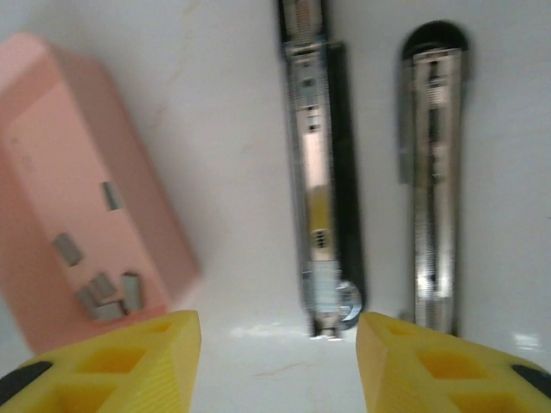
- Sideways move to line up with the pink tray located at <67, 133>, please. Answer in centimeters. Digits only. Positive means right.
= -14.6
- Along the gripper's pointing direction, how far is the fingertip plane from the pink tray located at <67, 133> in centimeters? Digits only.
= 16.0
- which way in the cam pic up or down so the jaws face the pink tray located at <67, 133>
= up
